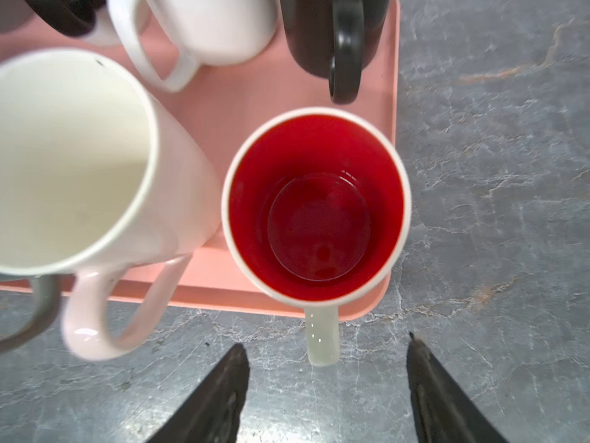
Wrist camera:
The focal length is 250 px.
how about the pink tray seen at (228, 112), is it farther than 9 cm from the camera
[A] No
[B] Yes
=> [B] Yes
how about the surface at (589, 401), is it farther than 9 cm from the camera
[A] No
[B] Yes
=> [B] Yes
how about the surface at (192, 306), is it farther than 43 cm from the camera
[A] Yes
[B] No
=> [B] No
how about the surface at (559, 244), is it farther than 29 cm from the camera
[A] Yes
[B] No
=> [B] No
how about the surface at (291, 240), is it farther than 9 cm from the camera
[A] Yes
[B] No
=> [A] Yes
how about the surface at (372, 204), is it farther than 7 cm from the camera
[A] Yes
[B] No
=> [A] Yes
